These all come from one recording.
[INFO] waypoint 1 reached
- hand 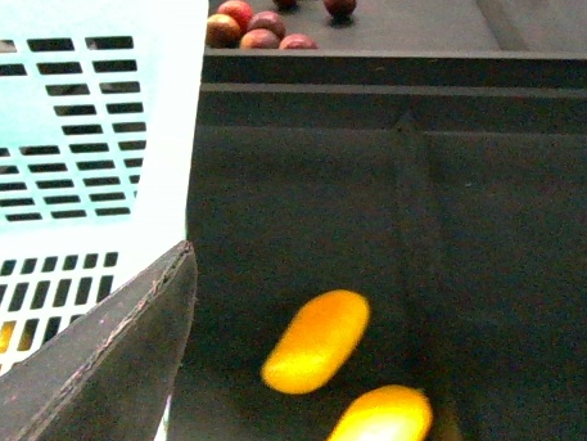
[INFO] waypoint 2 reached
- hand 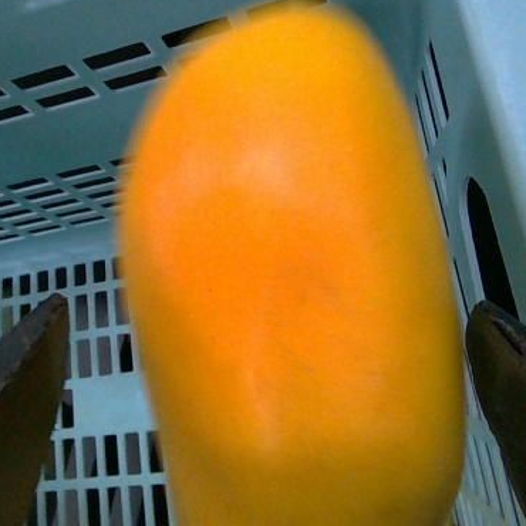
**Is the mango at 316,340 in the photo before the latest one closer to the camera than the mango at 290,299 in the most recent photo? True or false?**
false

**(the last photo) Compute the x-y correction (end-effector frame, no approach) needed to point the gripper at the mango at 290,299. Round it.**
right by 0 cm and up by 1 cm

